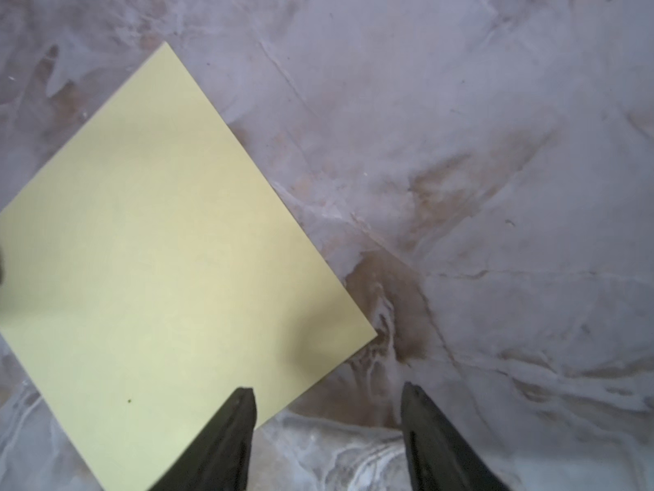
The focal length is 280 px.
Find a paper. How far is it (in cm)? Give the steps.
Position in the image: (154, 255)
Opposite edges: (26, 369), (273, 190)
Apparent span = sqrt((273 - 26)^2 + (369 - 190)^2) = 305 px
Physical span ≈ 14.4 cm
Distance from the camera = focal length * physical span / apparent span = 280 * 14.4 / 305 = 13.2 cm
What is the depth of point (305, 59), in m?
0.11
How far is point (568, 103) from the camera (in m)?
0.10
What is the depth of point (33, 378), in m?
0.13
